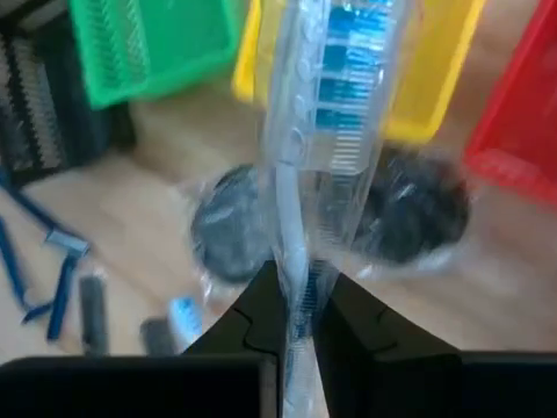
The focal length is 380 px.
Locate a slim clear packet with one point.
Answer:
(325, 129)

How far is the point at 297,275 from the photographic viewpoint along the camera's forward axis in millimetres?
91

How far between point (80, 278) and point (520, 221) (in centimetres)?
35.3

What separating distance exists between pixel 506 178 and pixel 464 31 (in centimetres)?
6.9

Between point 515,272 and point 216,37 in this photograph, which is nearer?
point 515,272

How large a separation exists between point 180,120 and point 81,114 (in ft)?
0.342

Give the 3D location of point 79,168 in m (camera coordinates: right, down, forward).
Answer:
(-0.181, -0.036, 0.334)

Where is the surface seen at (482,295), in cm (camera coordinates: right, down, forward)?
(12.4, 5.3, 23.3)

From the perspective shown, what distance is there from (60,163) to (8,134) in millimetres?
45

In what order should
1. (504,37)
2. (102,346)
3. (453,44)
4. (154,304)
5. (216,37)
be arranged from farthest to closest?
(102,346)
(154,304)
(216,37)
(504,37)
(453,44)

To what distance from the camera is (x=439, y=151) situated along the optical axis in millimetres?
232

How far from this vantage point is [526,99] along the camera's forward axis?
0.699ft

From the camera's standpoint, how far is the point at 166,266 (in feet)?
1.019

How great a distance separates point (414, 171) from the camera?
0.743 feet

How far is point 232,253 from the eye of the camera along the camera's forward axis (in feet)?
0.901

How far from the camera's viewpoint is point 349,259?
0.836 ft

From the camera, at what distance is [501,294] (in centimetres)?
22.9

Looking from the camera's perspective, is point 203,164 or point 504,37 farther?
point 203,164
